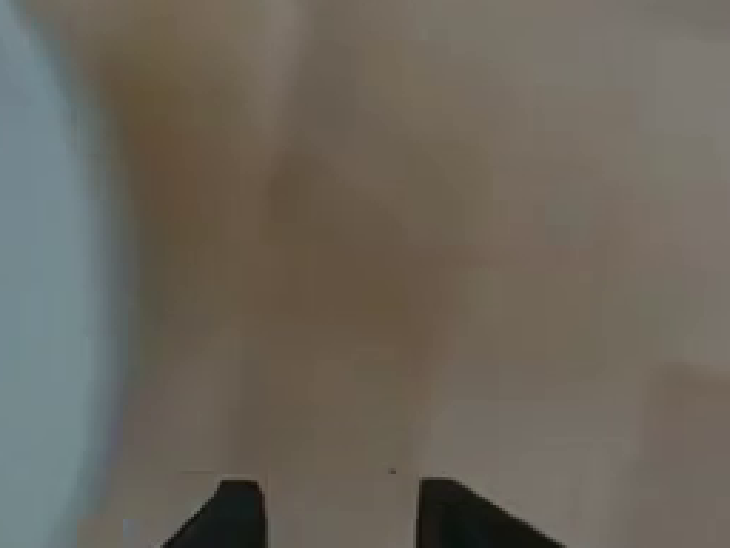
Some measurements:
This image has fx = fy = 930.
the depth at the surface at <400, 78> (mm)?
The surface at <400, 78> sits about 196 millimeters away.
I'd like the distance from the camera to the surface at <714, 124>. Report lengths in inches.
Somewhere near 7.5 inches.
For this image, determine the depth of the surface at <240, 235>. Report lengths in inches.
It's 8.0 inches away.
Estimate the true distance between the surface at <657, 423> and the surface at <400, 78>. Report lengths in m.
0.089 meters or so.
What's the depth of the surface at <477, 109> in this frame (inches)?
Close to 7.7 inches.
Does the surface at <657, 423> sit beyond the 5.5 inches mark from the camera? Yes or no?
Yes.
